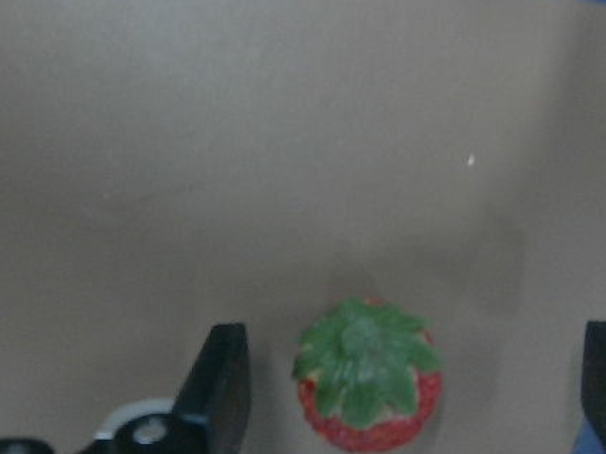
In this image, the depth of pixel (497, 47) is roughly 137 mm.
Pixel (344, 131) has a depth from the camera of 145 mm.
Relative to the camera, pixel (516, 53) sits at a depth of 138 mm.
